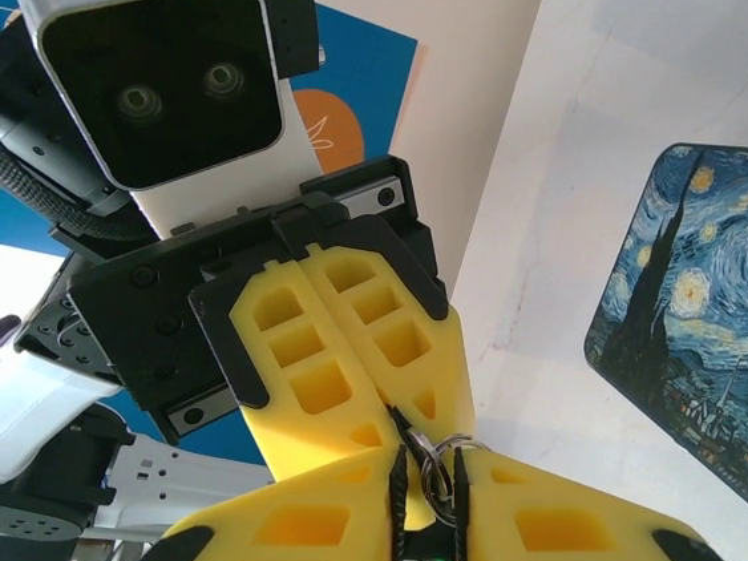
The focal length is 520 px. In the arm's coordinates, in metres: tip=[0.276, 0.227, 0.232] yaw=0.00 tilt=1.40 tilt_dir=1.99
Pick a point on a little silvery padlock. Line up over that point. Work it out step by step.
Little silvery padlock: pixel (432, 475)
Spot straight below the gripper: (429, 470)
Offset right in the image ≈ -0.001 m
Offset up in the image ≈ 0.000 m
Image right, in the arm's axes = (cos(yaw), sin(yaw)) = (cos(0.00), sin(0.00)) = (1.000, 0.000)
Image up, in the arm's axes = (-sin(yaw), cos(yaw)) = (0.000, 1.000)
Move = offset right · image right + offset up · image up = -0.001 · (1.000, 0.000) + 0.000 · (0.000, 1.000) = (-0.001, 0.000) m
New position = tip + move = (0.276, 0.227) + (-0.001, 0.000) = (0.275, 0.227) m
Distance to move = √((-0.001)² + 0.000²) = 0.001 m
Lined up before moving (within 0.02 m)? 0.001 < 0.02, so yes
